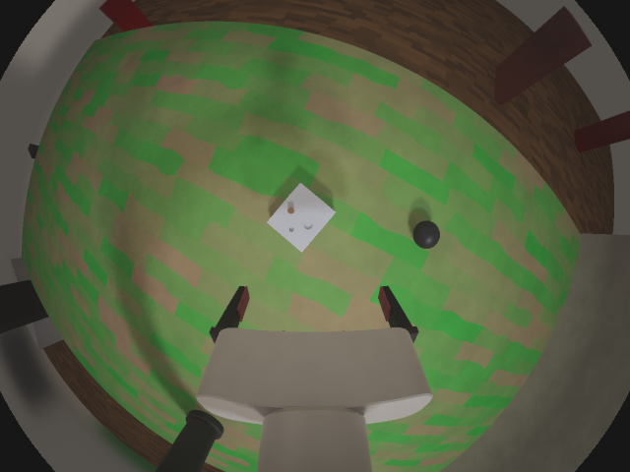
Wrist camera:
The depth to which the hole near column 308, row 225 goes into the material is 0.3 cm.
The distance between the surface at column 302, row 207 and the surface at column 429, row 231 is 16.9 cm.
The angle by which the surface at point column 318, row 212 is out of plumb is 90 deg.
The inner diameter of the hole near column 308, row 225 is 1.1 cm.
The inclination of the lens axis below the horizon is 88 deg.
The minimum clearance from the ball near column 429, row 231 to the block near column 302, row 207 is 11.2 cm.
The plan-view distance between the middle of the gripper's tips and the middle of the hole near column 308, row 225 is 5.6 cm.
